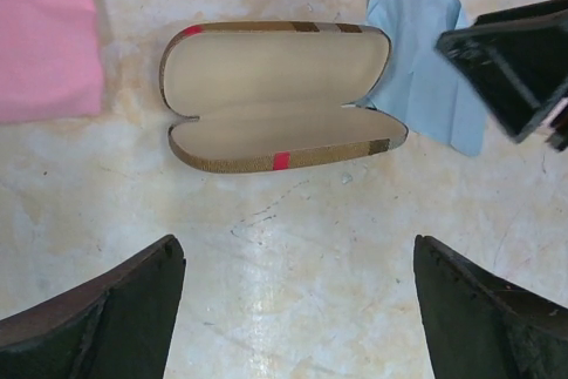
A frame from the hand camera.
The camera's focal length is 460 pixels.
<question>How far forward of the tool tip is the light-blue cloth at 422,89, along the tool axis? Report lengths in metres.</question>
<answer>0.23</answer>
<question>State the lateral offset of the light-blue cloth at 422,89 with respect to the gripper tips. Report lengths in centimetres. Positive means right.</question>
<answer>+10</answer>
